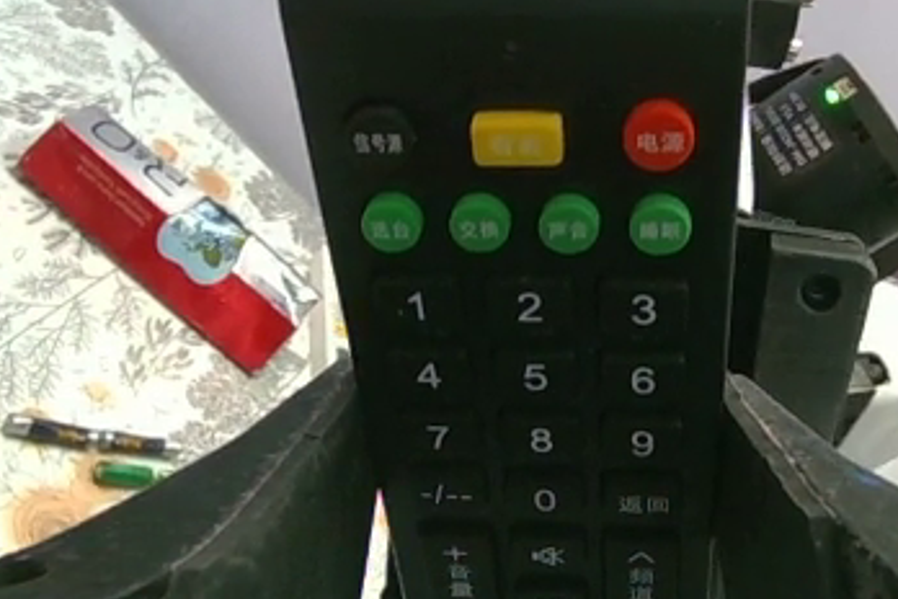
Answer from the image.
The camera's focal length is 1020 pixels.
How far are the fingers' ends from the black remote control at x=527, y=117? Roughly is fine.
2 inches.
